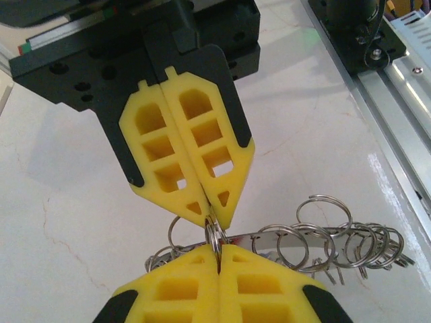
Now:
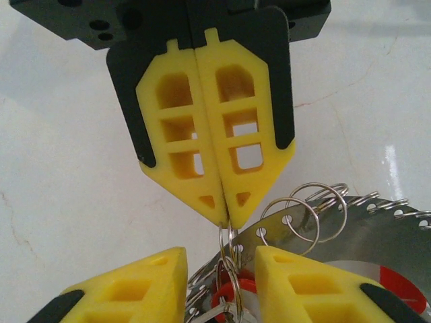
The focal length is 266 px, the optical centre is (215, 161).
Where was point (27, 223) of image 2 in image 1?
[100, 272]
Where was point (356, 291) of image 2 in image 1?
on the gripper
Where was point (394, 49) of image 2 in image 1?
[318, 104]
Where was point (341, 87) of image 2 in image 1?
[291, 135]
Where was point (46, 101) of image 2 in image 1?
[92, 183]
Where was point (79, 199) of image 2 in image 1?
[133, 247]
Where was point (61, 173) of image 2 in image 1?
[116, 232]
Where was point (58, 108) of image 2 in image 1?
[102, 187]
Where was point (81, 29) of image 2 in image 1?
moved
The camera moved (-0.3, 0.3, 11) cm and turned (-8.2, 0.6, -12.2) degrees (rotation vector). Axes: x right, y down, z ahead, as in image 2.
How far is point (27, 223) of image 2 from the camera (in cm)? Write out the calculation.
In image 1: (100, 272)
Lens distortion: small
Corrected for the turn = (100, 272) rotated by (8.2, -0.6, 12.2) degrees = (85, 205)
Shift in x = 85 - 27 = 58 px
Pixels from centre = 85 - 215 = -130 px
Depth = (focal length * move right - pixels from centre * move ahead) / shift = (266 * (-0.3) - (-130) * 11) / 58 = (-79.8 - (-1430)) / 58 = 1350.2 / 58 = 23.3 cm
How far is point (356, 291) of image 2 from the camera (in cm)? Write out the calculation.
In image 1: it moves with the camera, so can't triangulate
Depth by eye: about 6.1 cm
